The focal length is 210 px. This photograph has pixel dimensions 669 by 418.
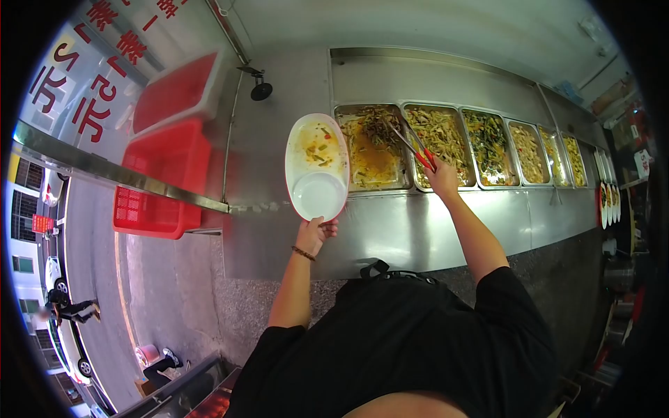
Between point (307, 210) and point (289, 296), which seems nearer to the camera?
point (289, 296)

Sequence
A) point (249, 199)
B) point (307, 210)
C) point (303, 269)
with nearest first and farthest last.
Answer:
point (303, 269) < point (307, 210) < point (249, 199)

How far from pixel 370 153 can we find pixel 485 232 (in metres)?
0.469

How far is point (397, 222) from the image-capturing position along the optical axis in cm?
63.7

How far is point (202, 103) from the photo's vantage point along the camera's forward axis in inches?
22.81

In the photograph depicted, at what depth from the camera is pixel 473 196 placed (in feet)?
2.057

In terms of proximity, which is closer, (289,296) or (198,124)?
(289,296)

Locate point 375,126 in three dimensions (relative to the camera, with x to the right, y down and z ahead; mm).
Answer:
(145, -305, 715)

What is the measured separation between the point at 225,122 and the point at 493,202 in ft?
3.466

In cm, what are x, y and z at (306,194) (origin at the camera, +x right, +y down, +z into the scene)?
(-7.6, -4.7, 56.7)

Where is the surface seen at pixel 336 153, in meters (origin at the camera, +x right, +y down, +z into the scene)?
(0.002, -0.170, 0.612)

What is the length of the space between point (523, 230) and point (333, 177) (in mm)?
768

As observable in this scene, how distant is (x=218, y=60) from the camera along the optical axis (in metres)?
0.629

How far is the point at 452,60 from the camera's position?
0.725 metres

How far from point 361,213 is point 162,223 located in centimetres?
80.8

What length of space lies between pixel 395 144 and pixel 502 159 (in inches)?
19.48

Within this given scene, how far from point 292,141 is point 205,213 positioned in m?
0.415

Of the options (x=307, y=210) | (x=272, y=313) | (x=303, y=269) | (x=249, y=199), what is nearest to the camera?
(x=272, y=313)

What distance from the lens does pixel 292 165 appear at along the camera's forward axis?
0.605m

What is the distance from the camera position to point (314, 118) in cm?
62.9

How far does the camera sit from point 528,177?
651mm

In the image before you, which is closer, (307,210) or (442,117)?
(307,210)

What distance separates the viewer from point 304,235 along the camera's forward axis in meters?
0.524
